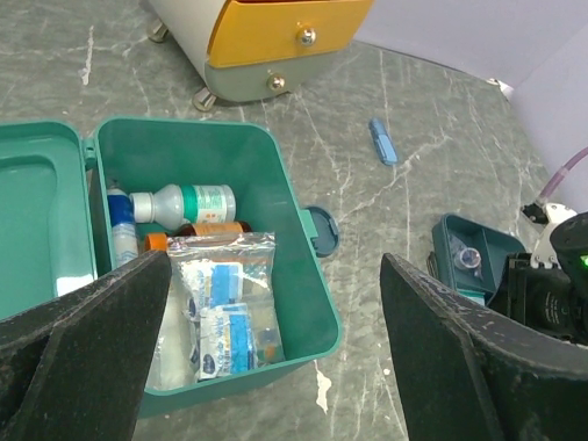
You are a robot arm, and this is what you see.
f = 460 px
Operator: Can you estimate how far the spot at x=432, y=34 is from the spot at x=321, y=325 (cm)? Answer in a sentence.
Robot: Measured in 3D, the distance from the spot at x=321, y=325 to the spot at x=432, y=34 is 72.3 cm.
Operator: What's the depth to the spot at x=61, y=279 (cm)? Answer in a sentence.
Robot: The spot at x=61, y=279 has a depth from the camera of 28.9 cm.
Operator: Estimate the real-world distance between the spot at x=547, y=310 and the spot at x=270, y=170. (in cm) Answer in a sentence.
Robot: The estimated distance from the spot at x=270, y=170 to the spot at x=547, y=310 is 29.8 cm.
Operator: The spot at x=321, y=325 or the spot at x=270, y=170, farther from camera? Answer in a sentence.
Robot: Of the spot at x=321, y=325 and the spot at x=270, y=170, the one with the larger depth is the spot at x=270, y=170.
Operator: What's the depth to the spot at x=432, y=34 (cm)? Answer in a sentence.
Robot: The distance between the lens and the spot at x=432, y=34 is 87.4 cm.
Operator: The spot at x=530, y=360 from the spot at x=203, y=417, distance (cm)? Answer in a sentence.
Robot: The direct distance between the spot at x=530, y=360 and the spot at x=203, y=417 works out to 37.3 cm.
Operator: Give me the depth of the spot at x=203, y=417. (in cm) Answer in a sentence.
Robot: By my estimate, the spot at x=203, y=417 is 39.0 cm from the camera.
